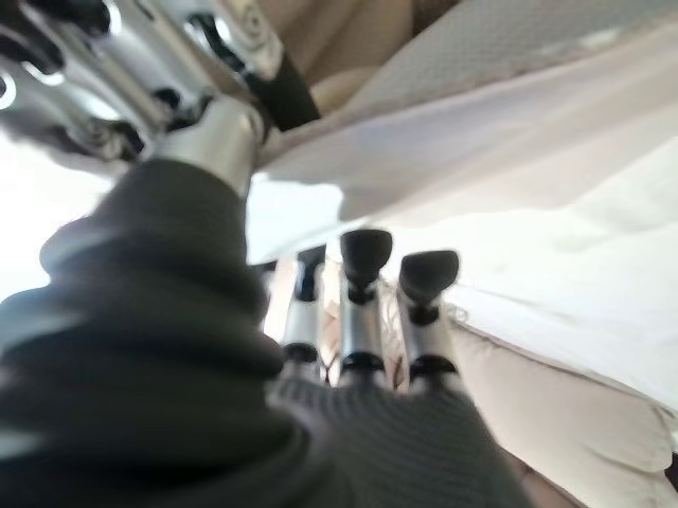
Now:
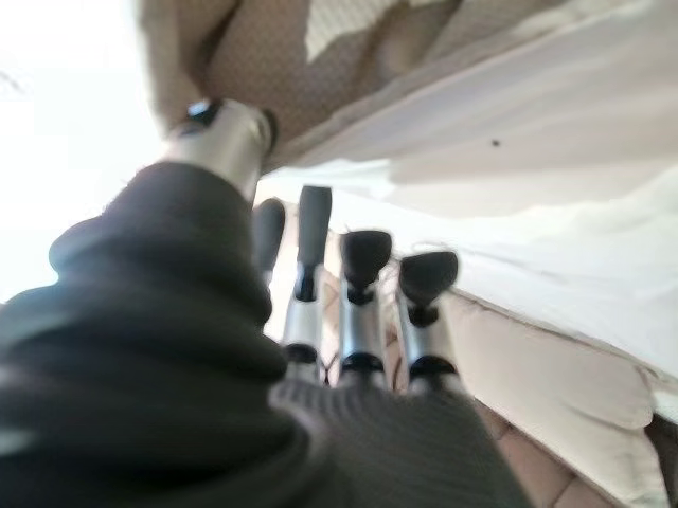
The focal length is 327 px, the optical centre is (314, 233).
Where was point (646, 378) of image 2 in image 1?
[663, 419]
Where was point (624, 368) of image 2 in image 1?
[641, 409]
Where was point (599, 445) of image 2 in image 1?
[620, 488]
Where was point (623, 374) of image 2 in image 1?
[640, 415]
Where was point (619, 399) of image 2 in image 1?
[637, 441]
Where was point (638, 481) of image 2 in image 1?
out of view
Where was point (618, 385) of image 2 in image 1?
[635, 427]
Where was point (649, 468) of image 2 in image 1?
out of view
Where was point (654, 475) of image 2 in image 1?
out of view
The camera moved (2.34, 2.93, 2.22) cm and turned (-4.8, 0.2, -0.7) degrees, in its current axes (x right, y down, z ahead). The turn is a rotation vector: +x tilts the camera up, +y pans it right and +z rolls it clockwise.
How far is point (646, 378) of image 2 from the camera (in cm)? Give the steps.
In image 1: (663, 419)
Lens distortion: too large to triangulate
Depth: about 62.3 cm
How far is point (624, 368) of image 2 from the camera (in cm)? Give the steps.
In image 1: (641, 409)
Lens distortion: too large to triangulate
Depth: about 64.1 cm
